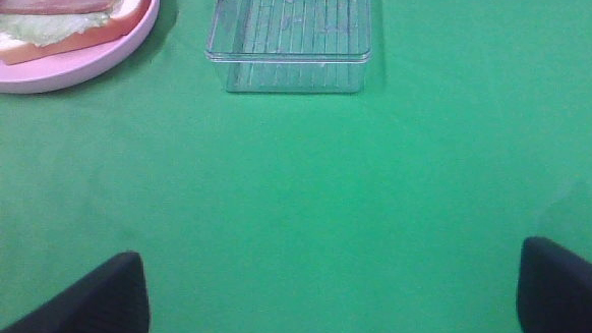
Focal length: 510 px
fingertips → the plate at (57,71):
38.8cm.
